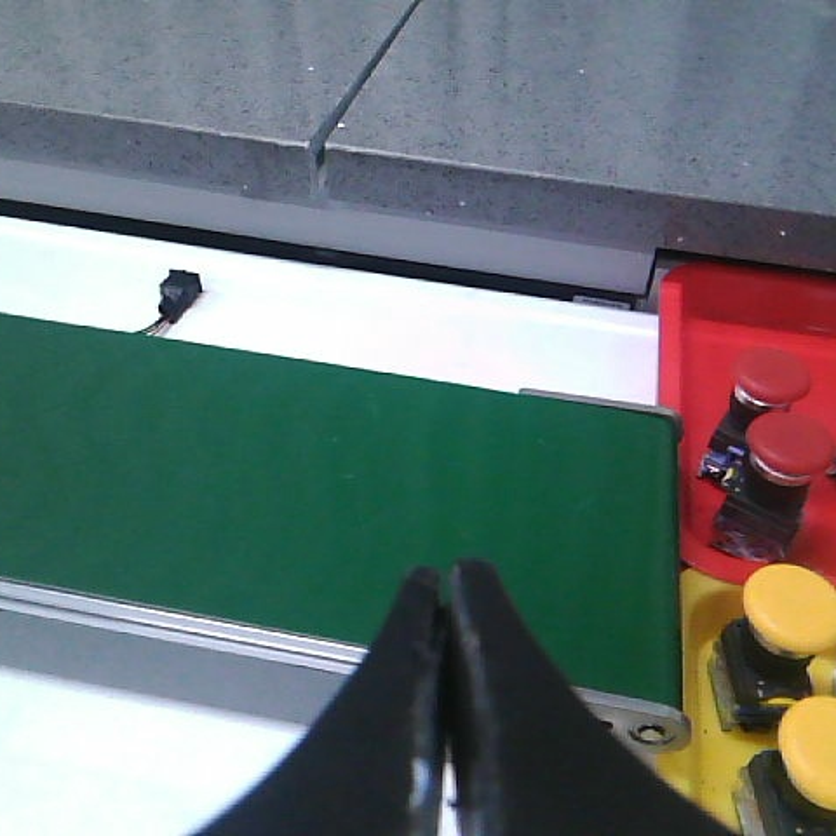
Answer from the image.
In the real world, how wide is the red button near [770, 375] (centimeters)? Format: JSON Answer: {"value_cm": 3.5}
